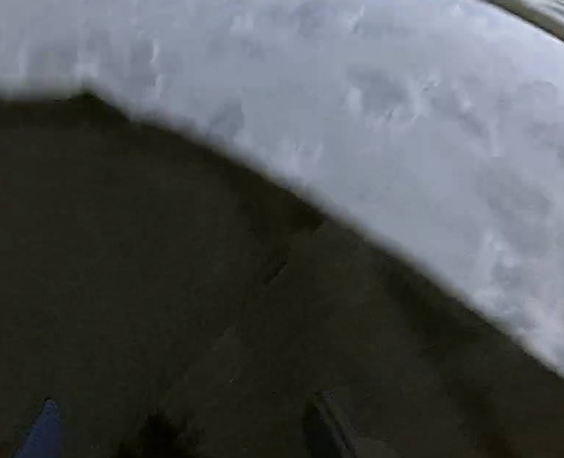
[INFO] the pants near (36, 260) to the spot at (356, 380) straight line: 5.0 inches
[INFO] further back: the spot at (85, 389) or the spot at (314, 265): The spot at (314, 265)
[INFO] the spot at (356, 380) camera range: 5.9 inches
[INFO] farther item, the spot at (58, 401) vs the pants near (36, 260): The pants near (36, 260)
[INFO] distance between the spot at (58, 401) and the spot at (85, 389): 0.4 inches
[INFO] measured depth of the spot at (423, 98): 12.9 inches
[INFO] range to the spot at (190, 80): 10.9 inches
